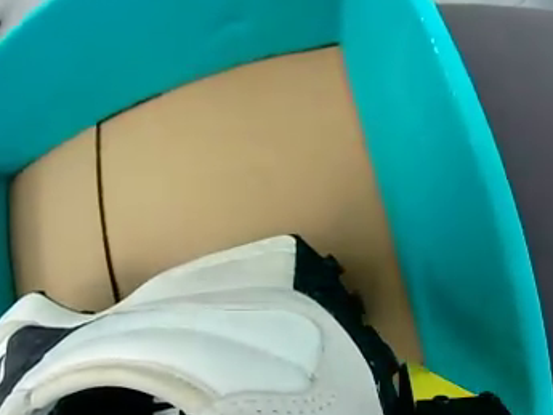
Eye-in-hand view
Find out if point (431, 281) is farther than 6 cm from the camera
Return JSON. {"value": true}
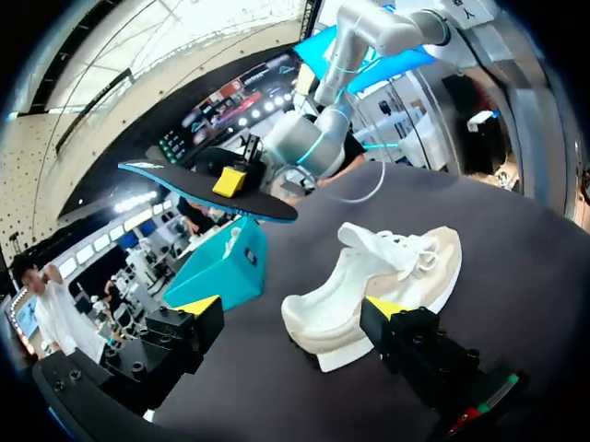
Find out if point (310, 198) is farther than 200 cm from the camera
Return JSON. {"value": false}
